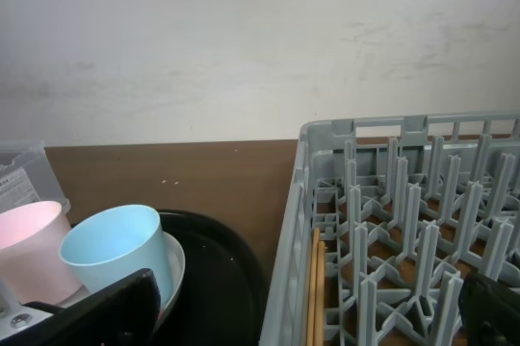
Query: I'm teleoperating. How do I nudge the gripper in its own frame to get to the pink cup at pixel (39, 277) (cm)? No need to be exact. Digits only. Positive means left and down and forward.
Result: [+24, +13, +14]
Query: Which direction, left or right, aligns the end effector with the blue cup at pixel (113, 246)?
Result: left
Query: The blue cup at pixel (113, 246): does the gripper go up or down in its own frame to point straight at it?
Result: down
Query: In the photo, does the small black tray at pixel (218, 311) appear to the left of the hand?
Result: Yes
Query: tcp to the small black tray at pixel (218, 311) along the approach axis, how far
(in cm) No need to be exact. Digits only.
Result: 14
